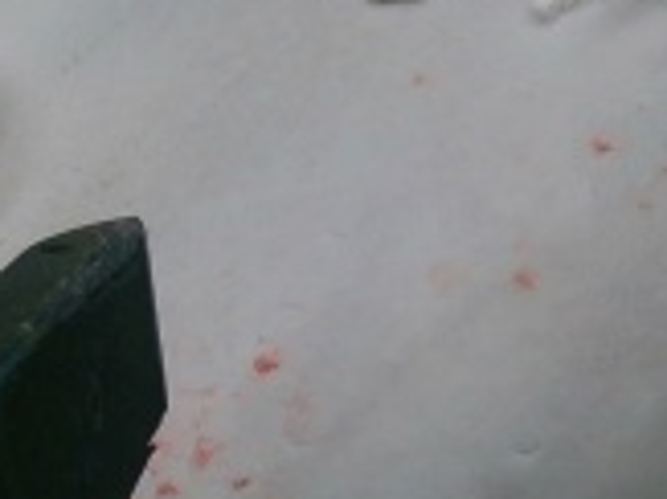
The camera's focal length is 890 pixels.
Tell me the distance between the camera and the spot at [529, 42]. I need it in metres.

~0.174 meters

Who's closer to the camera, the spot at [247, 451] or the spot at [529, 38]?

The spot at [247, 451]

What's farther from the viewpoint: the spot at [546, 145] or the spot at [439, 26]?

The spot at [439, 26]

